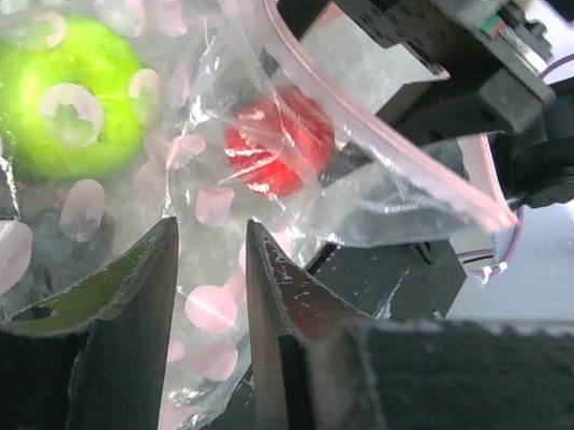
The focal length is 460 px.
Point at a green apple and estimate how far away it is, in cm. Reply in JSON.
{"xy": [60, 107], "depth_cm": 17.7}
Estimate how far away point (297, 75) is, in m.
0.202
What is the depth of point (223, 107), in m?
0.240
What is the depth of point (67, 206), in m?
0.181
